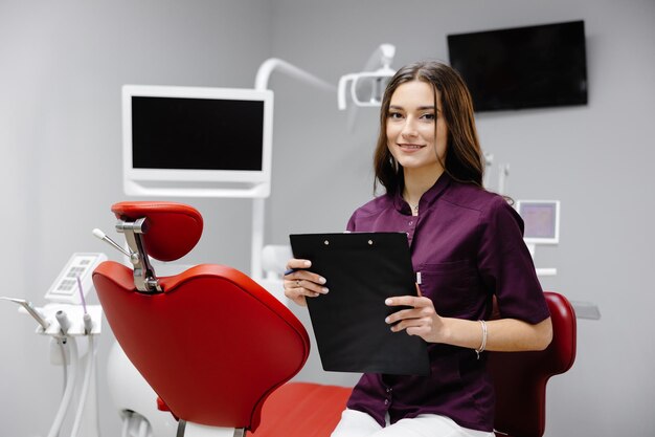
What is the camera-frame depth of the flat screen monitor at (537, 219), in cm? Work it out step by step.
Edges: (515, 209), (559, 209)
Real size across the line of sight ≈ 18.9 cm
Size in pixels = 559 - 515 = 44 px
Focal length ≈ 590 px
Distance = focal length · real size / size in pixels = 590 · 18.9 / 44 = 253.4 cm
